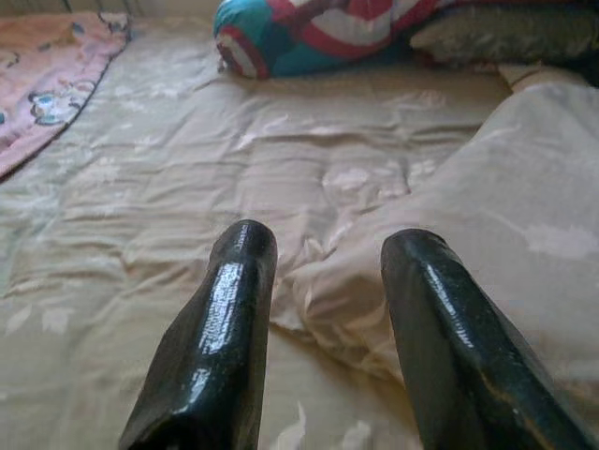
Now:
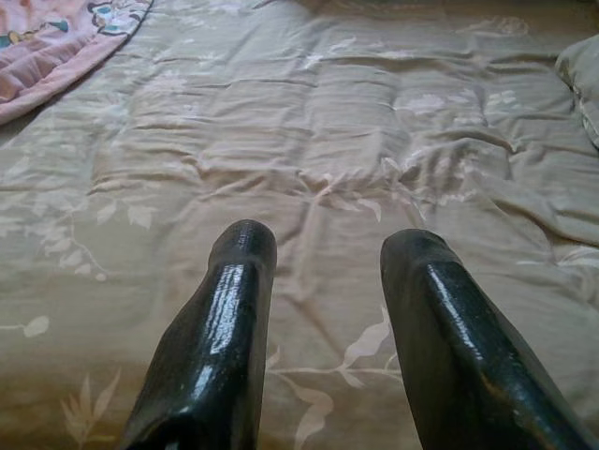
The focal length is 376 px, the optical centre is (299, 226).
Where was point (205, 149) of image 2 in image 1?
[132, 239]
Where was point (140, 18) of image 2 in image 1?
[80, 106]
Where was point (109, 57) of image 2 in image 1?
[44, 147]
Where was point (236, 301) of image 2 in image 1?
on the gripper
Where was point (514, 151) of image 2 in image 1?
hidden
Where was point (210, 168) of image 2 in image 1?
[135, 260]
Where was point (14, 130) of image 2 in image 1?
out of view
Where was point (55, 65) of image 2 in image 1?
out of view
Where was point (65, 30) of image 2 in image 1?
[2, 122]
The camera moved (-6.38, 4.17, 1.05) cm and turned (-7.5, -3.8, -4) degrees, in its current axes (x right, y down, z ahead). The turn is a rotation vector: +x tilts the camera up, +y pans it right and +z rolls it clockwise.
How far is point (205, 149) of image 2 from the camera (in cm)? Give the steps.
Same point in image 1: (132, 239)
Lens distortion: small
With the camera's turn undone = (132, 239) rotated by (7.5, 3.8, 4) degrees = (161, 179)
Disparity in x = 161 - 205 = -44 px
Pixels from centre = 161 - 299 = -138 px
Depth = (focal length * move right - pixels from centre * move ahead) / disparity = (376 * (-6.38) - (-138) * 1.05) / (-44) = (-2398.88 - (-144.9)) / (-44) = -2253.98 / (-44) = 51.2 cm
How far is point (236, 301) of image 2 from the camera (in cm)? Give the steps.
Same point in image 1: it moves with the camera, so can't triangulate
Estimated depth: about 6.5 cm
